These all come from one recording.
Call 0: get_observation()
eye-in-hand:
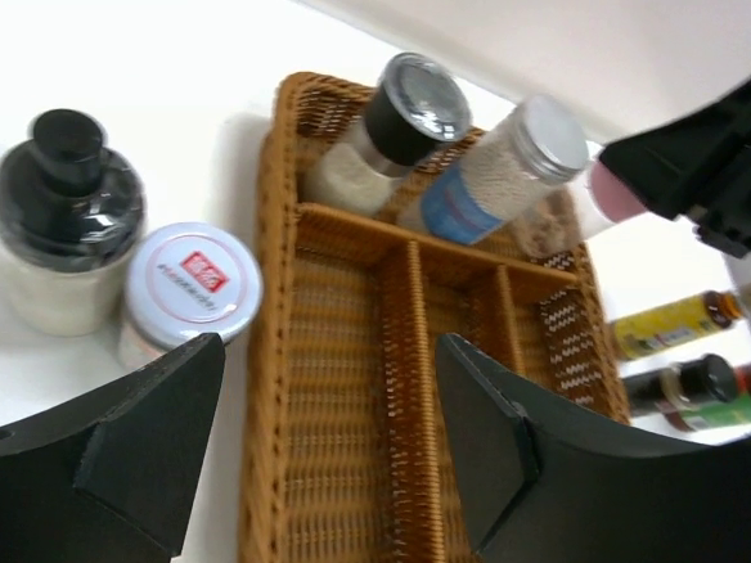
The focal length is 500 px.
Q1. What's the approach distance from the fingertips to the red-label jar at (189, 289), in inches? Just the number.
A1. 2.5

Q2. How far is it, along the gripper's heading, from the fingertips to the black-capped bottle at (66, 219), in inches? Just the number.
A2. 2.5

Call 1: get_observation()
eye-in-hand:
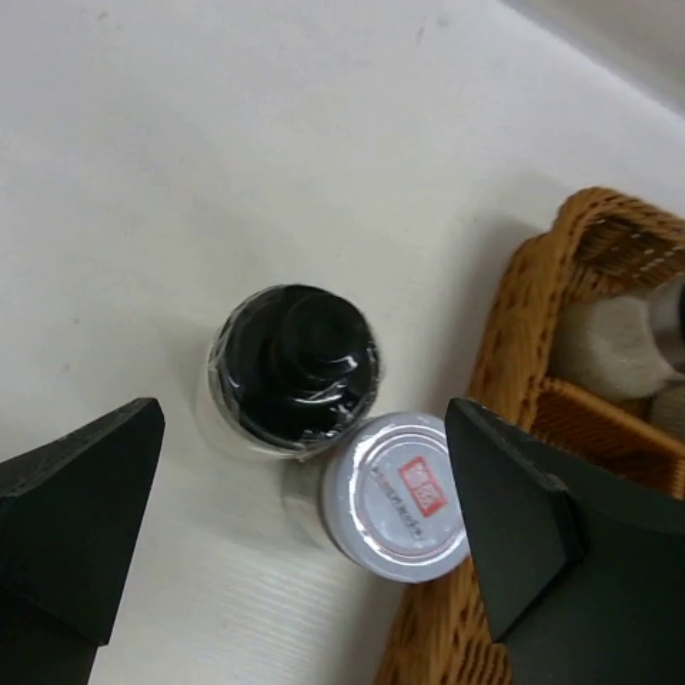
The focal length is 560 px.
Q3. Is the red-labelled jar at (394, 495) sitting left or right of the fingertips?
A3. right

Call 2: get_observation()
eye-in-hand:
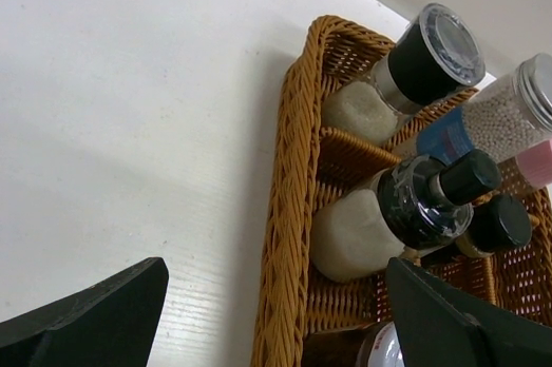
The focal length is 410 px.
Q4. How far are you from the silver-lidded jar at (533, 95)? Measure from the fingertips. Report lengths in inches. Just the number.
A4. 9.4

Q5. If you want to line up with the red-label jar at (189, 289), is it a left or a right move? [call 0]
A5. left

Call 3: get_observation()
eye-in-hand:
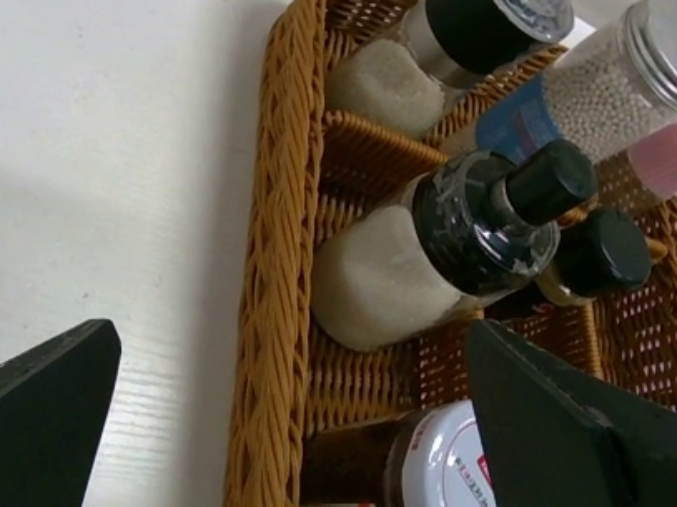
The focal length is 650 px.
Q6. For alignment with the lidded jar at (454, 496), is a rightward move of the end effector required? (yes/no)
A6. Yes

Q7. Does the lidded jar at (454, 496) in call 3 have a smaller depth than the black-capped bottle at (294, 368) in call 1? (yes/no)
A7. No

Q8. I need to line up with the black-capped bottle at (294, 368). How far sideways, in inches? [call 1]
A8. 0.1 left

